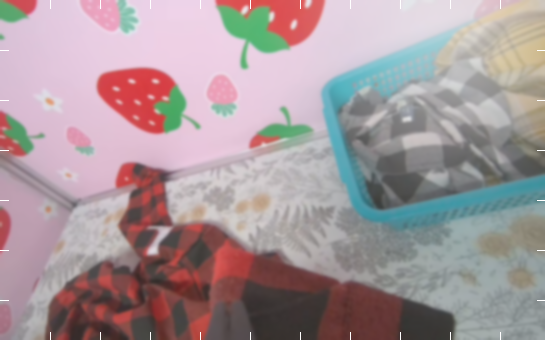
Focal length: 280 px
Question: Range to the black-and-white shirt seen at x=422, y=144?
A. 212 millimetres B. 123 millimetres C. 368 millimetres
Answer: C.

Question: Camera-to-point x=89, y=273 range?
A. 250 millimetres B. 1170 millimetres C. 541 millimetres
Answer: C.

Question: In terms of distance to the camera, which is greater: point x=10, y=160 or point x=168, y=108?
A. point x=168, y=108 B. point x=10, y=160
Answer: B.

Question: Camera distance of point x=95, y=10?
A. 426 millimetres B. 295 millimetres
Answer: A.

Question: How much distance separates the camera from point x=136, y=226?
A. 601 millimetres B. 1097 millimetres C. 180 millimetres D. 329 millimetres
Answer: A.

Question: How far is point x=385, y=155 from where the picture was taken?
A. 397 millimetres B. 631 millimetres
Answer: A.

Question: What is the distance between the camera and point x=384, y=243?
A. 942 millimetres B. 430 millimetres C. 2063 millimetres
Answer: B.

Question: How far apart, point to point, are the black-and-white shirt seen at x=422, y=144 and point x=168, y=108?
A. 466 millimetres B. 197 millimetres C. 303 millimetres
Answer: A.

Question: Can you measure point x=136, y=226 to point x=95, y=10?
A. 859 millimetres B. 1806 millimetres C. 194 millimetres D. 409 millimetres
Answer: D.

